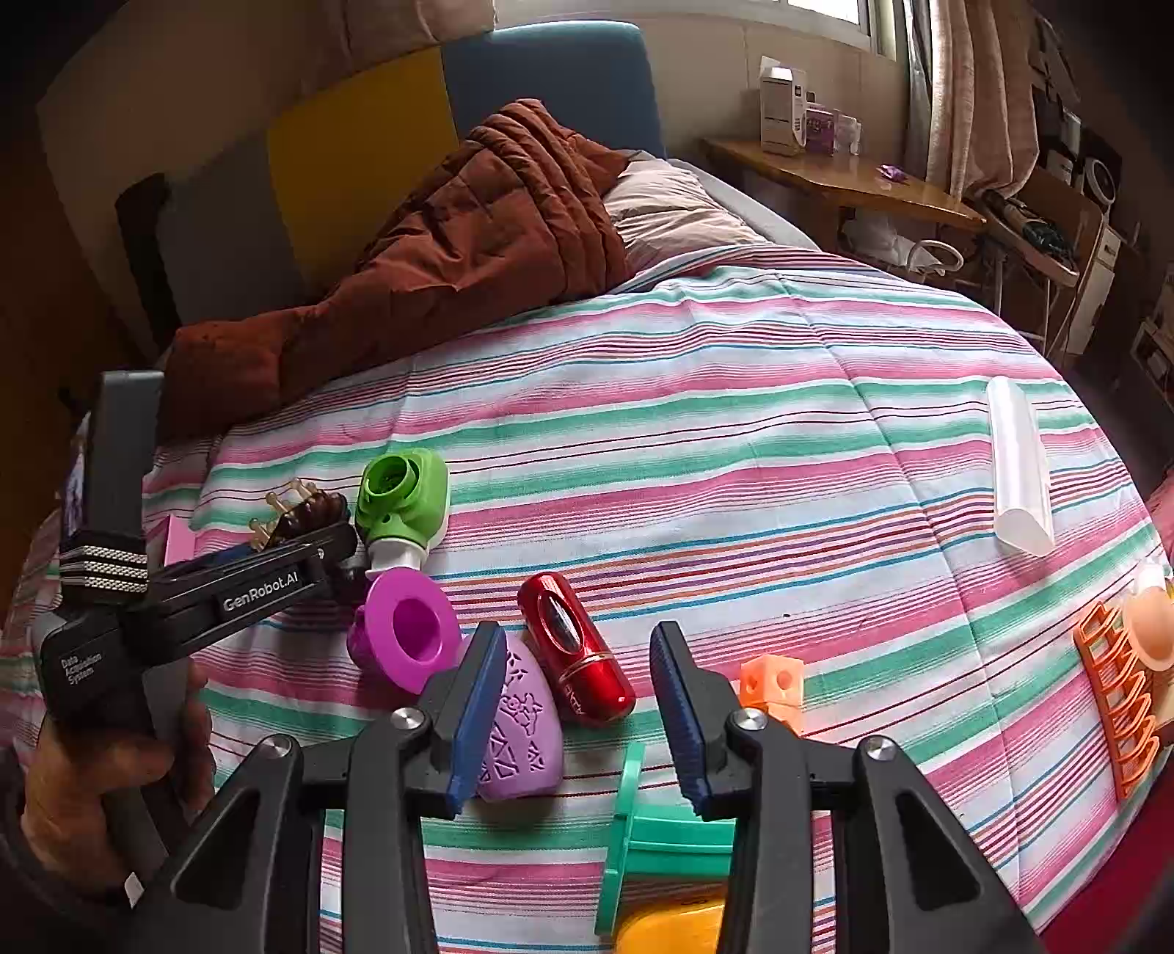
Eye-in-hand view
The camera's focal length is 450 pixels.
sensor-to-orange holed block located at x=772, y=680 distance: 15.2 cm
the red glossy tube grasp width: 2.7 cm
